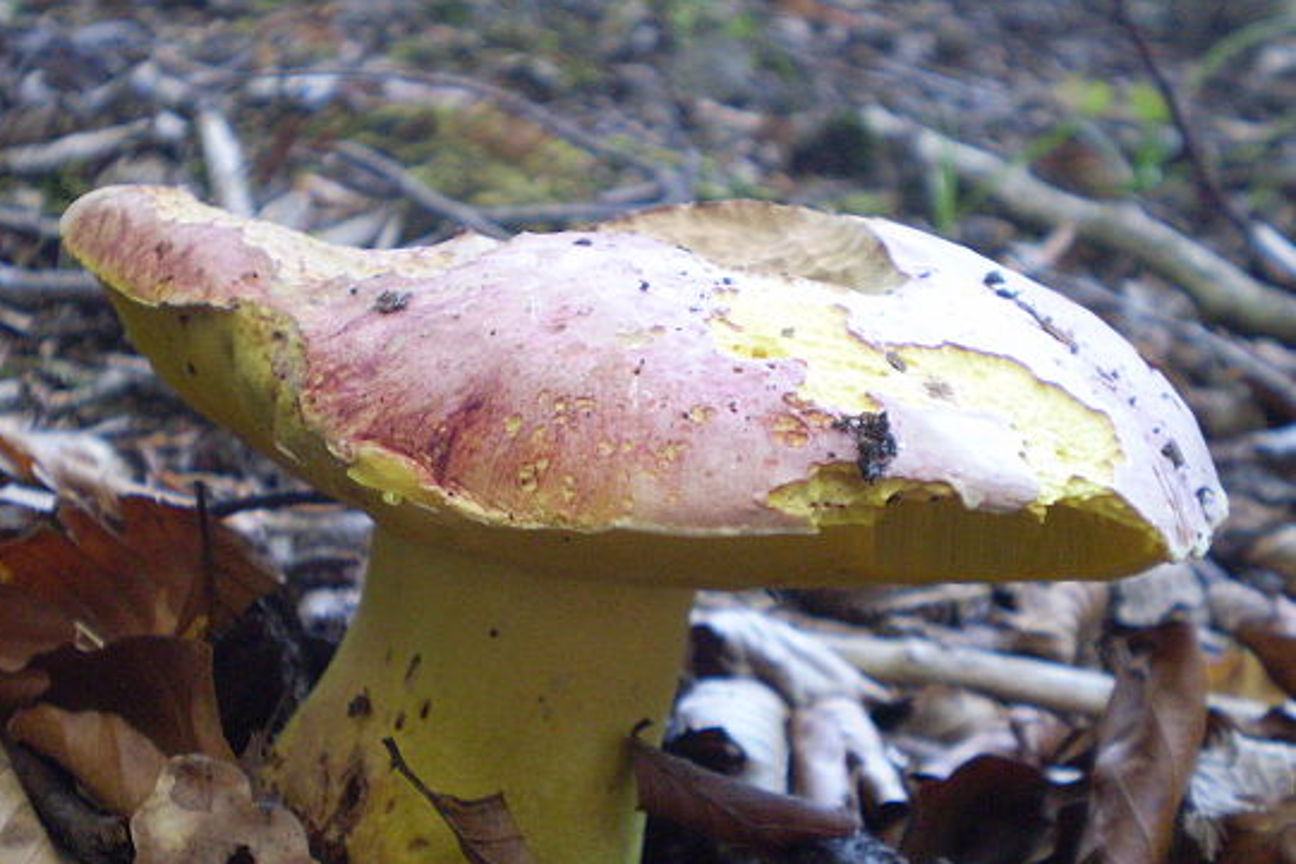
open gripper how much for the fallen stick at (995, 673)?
0.006 m
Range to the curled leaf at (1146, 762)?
0.237 m
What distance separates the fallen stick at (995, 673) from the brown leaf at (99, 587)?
0.135 m
